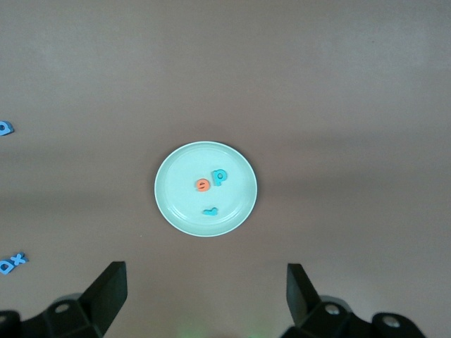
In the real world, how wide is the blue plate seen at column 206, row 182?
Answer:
Around 0.198 m
